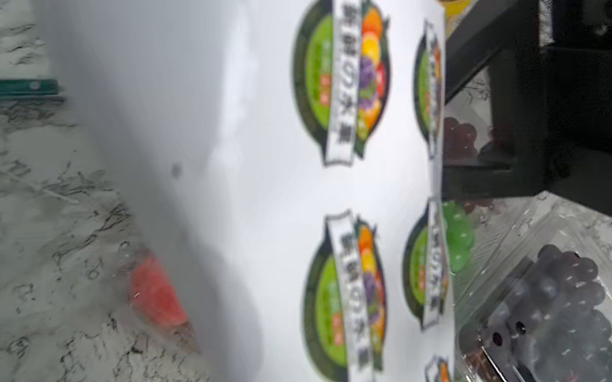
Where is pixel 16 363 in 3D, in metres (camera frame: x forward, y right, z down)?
(0.258, -0.142, 0.081)

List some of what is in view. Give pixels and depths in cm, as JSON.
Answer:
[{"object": "dark grape box", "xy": [554, 328], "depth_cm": 28.2}, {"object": "sheet", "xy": [224, 141], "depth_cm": 4.4}]

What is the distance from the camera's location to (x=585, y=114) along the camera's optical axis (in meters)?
0.119

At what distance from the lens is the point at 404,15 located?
0.211 feet

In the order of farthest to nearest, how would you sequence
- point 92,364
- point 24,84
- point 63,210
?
1. point 24,84
2. point 63,210
3. point 92,364

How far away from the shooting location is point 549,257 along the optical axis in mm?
311

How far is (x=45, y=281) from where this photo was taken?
0.910 feet

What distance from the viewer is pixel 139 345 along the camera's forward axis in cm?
27.6

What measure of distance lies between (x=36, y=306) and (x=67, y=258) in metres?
0.027

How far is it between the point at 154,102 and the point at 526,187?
12.9cm

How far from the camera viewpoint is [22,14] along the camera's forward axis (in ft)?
1.131

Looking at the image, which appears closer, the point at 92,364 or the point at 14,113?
the point at 92,364

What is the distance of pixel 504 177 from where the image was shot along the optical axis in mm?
136

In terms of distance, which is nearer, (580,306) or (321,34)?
(321,34)

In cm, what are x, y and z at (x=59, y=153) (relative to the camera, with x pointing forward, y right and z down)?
(31.0, -15.1, -2.4)

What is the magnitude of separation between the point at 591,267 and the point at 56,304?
35.9cm

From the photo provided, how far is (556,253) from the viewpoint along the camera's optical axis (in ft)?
1.030
